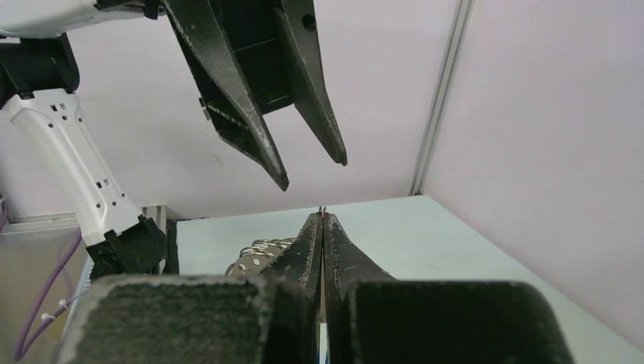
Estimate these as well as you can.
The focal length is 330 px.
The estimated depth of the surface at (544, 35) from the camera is 65.9 centimeters.
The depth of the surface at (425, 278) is 64.9 centimeters.
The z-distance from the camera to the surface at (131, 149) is 68.9 centimeters.
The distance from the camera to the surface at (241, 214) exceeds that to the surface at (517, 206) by 12.3 centimeters.
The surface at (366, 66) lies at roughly 80.4 centimeters from the camera.
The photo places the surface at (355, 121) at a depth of 86.4 centimeters.
